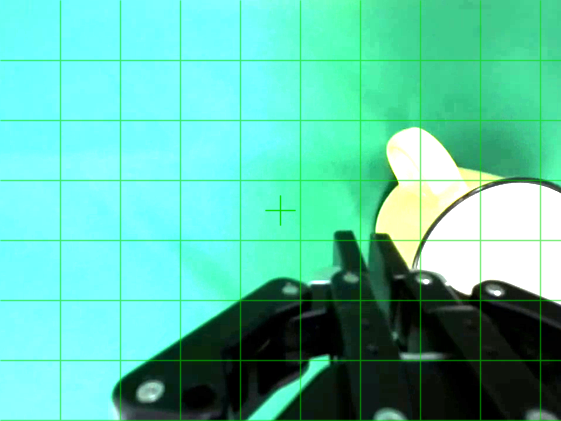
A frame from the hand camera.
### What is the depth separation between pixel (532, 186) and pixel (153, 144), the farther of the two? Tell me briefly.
About 2.6in.

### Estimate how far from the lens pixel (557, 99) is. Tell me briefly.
About 10.7in.

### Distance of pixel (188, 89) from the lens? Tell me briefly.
About 10.2in from the camera.

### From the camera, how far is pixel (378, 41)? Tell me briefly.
It's roughly 10.1in from the lens.

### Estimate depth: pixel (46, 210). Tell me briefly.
Close to 10.7in.

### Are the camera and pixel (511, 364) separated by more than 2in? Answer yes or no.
Yes

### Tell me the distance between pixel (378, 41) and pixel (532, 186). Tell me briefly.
I'd say 4.8in.

